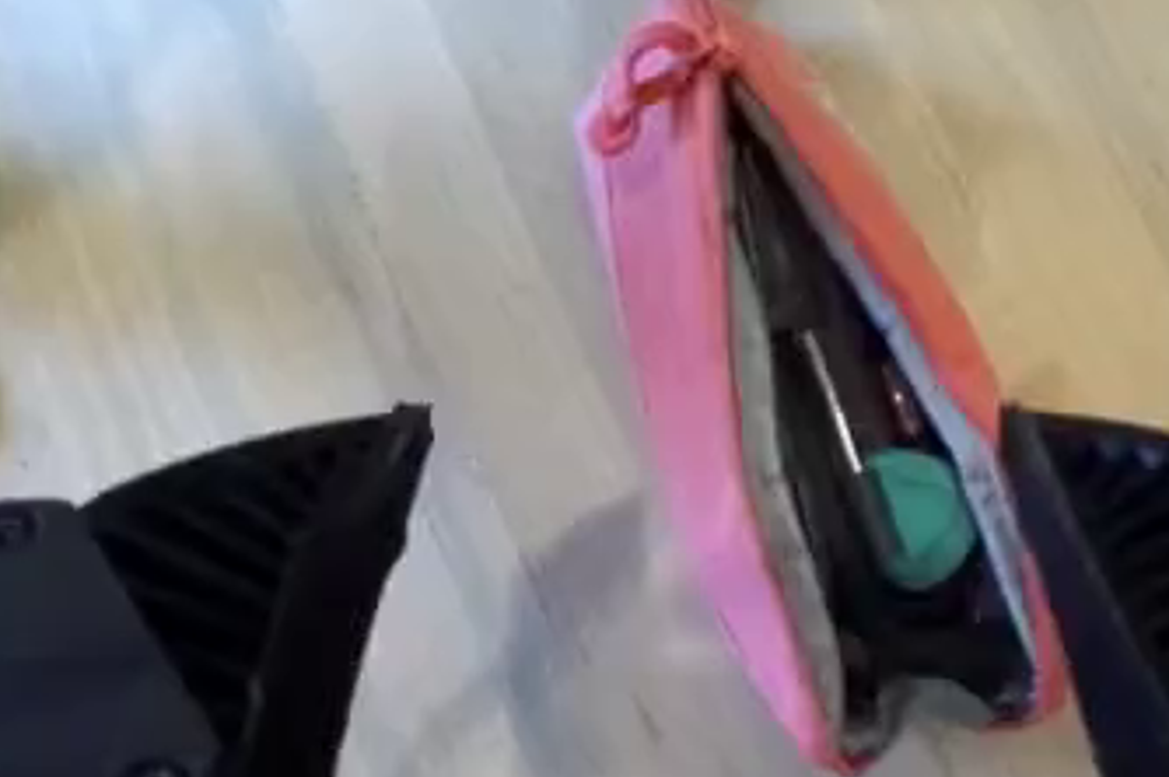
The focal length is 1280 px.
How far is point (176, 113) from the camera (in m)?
0.436
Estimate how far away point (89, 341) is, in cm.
42.7
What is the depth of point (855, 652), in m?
0.360
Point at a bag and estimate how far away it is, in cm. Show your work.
Location: (813, 376)
Edge pixels: (644, 407), (964, 315)
Apparent span = √((964 − 644)² + (407 − 315)²) = 333 px
Actual span ≈ 8.8 cm
Depth = focal length × actual span ÷ apparent span = 1280 × 8.8 ÷ 333 = 33.8 cm
